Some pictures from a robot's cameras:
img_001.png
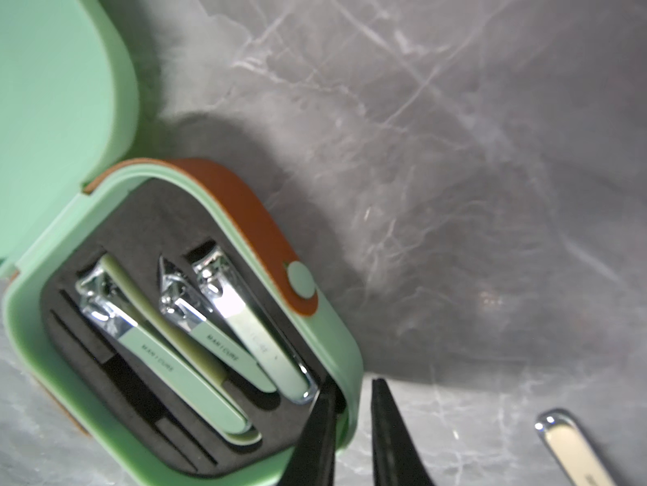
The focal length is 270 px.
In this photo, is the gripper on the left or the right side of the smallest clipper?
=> right
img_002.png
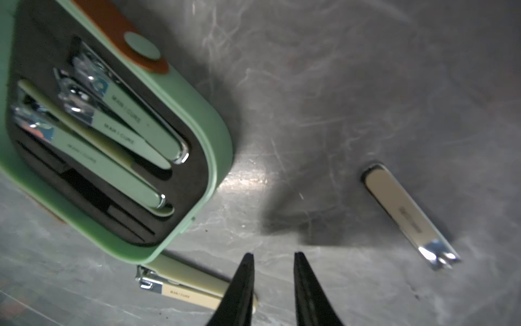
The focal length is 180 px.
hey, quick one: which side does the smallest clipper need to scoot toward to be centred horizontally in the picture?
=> left
